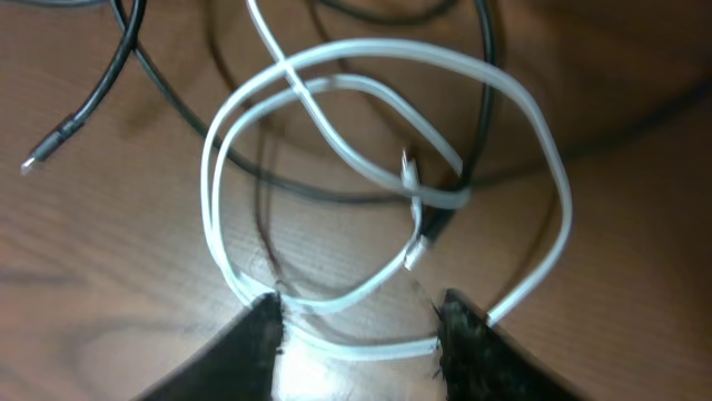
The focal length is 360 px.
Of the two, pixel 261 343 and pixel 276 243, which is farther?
pixel 276 243

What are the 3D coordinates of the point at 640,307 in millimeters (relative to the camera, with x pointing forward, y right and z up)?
(167, 135, -51)

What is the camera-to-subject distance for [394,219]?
7.05 inches

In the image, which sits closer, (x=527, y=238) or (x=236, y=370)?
(x=236, y=370)

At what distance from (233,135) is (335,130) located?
5.4 centimetres

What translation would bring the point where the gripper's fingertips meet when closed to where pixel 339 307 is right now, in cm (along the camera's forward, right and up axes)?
(9.0, -0.6, -2.1)

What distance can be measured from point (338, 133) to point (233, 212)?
6.9cm

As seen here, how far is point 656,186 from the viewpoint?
16.4 cm

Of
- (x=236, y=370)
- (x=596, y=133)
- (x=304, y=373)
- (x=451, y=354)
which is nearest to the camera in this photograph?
(x=236, y=370)

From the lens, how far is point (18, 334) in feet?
0.68

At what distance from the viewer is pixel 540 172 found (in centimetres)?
17.0

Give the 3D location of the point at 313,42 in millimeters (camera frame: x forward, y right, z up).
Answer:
(179, -20, 78)

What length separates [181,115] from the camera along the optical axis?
189 mm

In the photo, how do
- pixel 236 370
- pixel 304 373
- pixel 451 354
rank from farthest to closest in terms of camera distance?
pixel 304 373, pixel 451 354, pixel 236 370

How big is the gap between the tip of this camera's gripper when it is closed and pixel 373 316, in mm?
92

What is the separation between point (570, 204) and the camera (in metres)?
0.17

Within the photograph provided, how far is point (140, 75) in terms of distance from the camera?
0.626 ft

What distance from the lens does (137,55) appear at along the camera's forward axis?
0.19m

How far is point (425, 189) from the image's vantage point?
0.579ft

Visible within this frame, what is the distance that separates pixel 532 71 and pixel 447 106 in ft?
0.14

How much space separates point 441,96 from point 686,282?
142mm

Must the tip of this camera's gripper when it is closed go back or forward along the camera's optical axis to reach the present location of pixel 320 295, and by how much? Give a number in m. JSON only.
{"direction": "forward", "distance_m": 0.090}

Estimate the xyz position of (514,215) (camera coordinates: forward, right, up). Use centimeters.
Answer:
(17.2, 7.7, -0.8)

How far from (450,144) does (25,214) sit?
237mm

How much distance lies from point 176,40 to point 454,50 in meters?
0.14

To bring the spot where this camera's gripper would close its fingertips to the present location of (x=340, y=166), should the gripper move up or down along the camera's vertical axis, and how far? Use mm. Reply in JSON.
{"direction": "up", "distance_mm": 51}

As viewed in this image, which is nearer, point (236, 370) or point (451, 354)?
point (236, 370)
